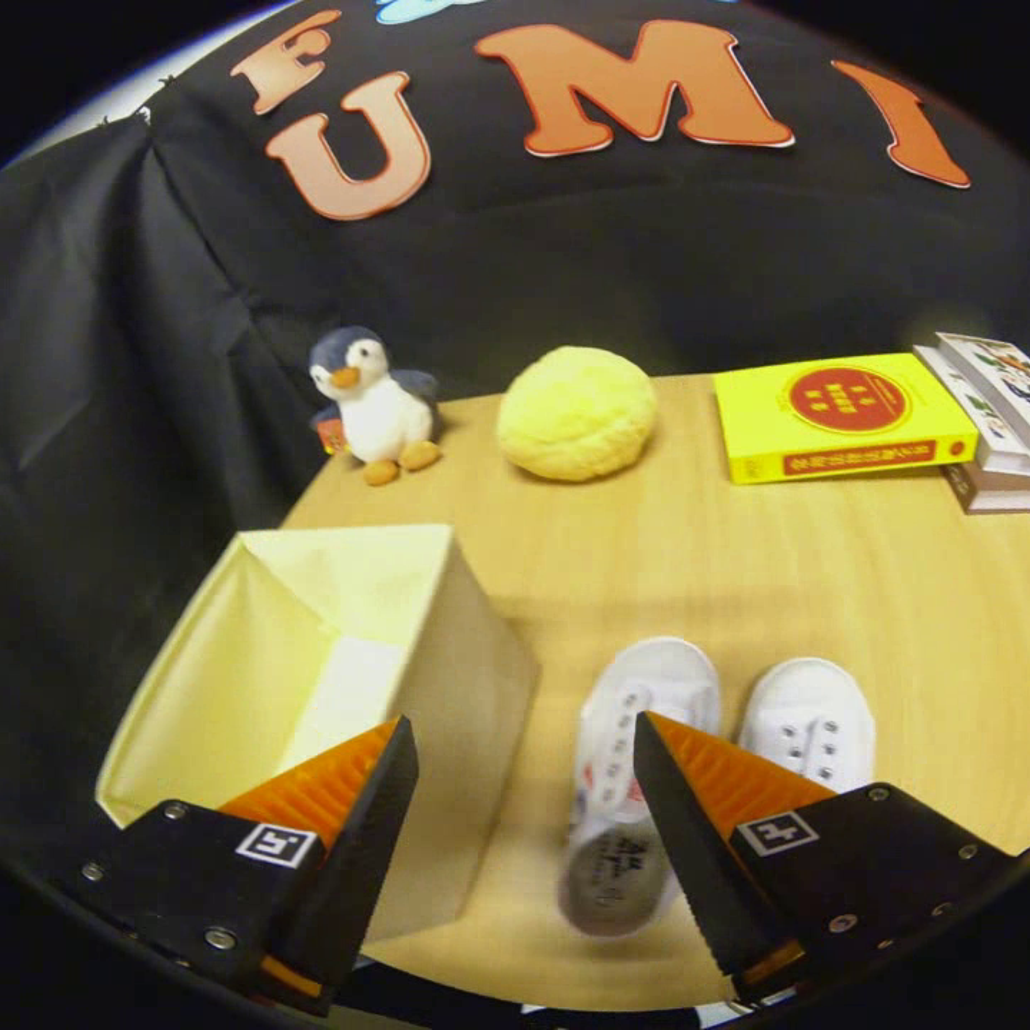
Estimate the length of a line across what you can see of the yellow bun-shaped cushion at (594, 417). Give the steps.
Real size ≈ 14.6 cm
Endpoints: (502, 399), (651, 429)
Size in the image = √((651 − 502)² + (429 − 399)²) = 152 px
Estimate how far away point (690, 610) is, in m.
0.339
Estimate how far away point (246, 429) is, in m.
0.848
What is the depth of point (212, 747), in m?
0.253
